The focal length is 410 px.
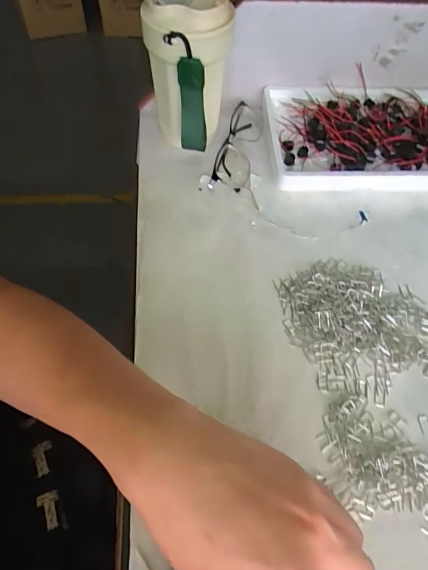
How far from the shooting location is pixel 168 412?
9.19 inches

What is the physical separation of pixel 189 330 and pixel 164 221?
4.96 inches

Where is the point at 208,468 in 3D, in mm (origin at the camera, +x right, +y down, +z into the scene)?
(-3, 91, 207)

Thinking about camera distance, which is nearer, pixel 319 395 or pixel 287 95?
pixel 319 395

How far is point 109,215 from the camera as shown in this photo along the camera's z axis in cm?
142.2

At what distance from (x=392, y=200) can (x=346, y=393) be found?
229 millimetres

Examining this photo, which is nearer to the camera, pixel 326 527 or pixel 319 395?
pixel 326 527

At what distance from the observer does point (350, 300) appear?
14.59 inches

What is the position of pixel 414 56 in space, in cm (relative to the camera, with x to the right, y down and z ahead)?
(24.7, -28.1, 49.6)

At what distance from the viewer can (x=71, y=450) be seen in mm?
452

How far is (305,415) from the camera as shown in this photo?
0.325 metres

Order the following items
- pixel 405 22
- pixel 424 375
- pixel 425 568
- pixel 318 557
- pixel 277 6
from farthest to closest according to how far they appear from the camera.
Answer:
pixel 405 22, pixel 277 6, pixel 424 375, pixel 425 568, pixel 318 557

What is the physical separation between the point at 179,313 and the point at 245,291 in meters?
0.065

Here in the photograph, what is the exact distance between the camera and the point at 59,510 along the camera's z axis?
41.3cm

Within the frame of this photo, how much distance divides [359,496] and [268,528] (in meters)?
0.133

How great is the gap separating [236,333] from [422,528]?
19.3 centimetres

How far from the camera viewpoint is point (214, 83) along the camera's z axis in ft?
1.355

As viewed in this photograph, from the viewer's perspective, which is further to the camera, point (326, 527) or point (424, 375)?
point (424, 375)

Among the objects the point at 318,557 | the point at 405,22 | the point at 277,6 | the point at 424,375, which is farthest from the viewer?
the point at 405,22

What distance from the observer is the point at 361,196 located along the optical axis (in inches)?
17.51

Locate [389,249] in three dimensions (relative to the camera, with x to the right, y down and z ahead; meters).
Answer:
(0.179, -0.036, 0.415)

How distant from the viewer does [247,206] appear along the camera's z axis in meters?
0.438

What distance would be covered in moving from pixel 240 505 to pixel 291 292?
0.719 feet
